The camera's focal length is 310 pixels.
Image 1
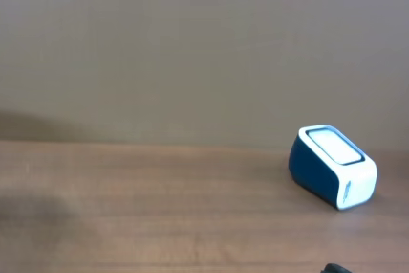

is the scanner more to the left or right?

right

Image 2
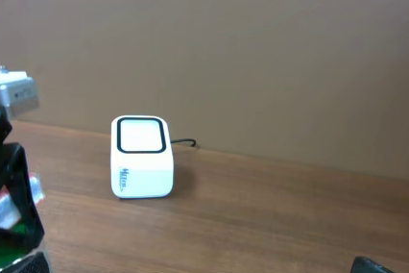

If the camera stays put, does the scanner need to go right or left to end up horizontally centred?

right

